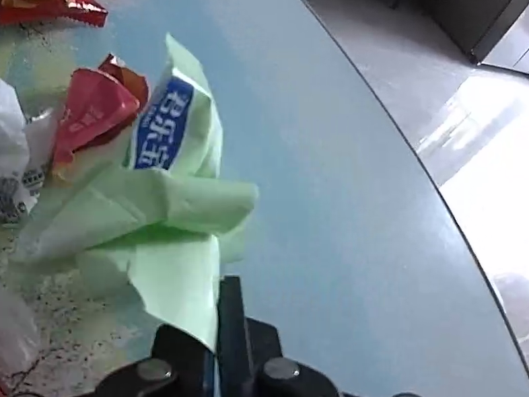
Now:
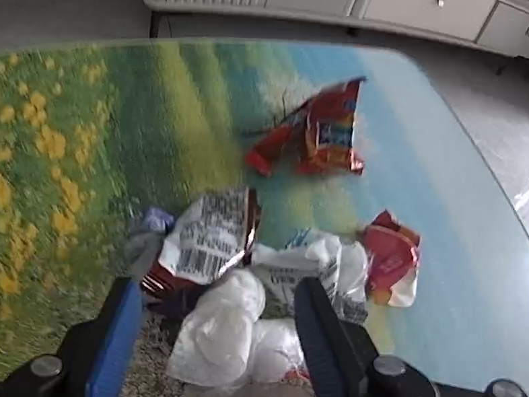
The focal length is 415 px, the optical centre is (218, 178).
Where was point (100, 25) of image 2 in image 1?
out of view
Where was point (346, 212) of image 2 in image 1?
[63, 69]
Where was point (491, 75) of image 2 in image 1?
[386, 8]
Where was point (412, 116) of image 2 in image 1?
out of view
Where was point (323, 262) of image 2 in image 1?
out of view
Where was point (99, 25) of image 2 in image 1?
out of view
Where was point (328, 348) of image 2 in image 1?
on the gripper
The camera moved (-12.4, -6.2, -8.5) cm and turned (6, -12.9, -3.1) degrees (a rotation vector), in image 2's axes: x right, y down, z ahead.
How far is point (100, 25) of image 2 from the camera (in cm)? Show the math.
Same point in image 1: out of view, so can't triangulate
Estimated depth ≈ 119.4 cm
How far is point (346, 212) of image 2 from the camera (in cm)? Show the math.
Same point in image 1: (63, 69)
Lens distortion: too large to triangulate
Estimated depth ≈ 29.3 cm
